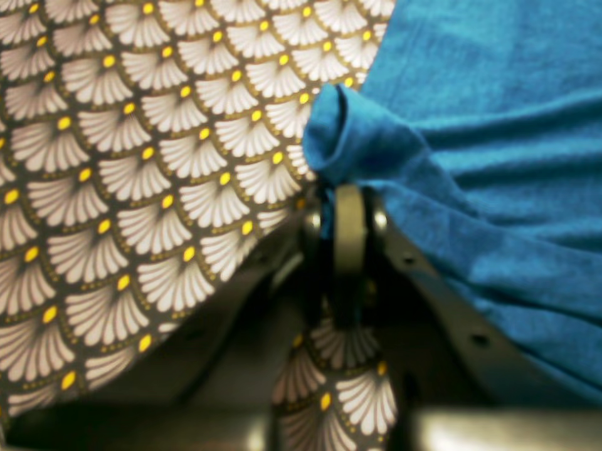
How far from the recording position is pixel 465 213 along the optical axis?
15.9 cm

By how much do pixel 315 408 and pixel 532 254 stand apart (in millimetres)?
121

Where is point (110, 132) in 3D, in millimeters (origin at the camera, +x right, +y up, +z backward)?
(-93, 46, -179)

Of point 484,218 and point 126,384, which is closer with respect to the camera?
point 126,384

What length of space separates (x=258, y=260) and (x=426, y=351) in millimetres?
45

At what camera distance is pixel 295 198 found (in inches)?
6.76

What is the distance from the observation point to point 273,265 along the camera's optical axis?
84 mm

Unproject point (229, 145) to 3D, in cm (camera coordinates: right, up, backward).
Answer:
(-3.6, 4.1, -18.0)

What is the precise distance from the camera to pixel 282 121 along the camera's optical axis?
0.19 m

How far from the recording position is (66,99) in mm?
183

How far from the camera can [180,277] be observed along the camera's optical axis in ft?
0.52

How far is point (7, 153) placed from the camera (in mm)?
172

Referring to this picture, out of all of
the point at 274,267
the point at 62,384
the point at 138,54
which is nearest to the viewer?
the point at 274,267

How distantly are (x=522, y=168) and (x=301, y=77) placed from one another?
0.443 feet

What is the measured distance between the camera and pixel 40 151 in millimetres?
173

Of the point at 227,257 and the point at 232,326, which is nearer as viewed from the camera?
the point at 232,326

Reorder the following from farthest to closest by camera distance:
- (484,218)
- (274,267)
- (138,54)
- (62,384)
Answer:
(138,54) > (484,218) > (62,384) > (274,267)

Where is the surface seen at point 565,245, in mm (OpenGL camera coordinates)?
(141, -11, -168)

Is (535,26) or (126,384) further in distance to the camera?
(535,26)

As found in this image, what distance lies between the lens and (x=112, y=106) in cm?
18.3

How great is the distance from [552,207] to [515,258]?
0.162ft

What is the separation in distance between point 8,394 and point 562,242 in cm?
25.8

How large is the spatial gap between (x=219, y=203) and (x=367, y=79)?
112mm
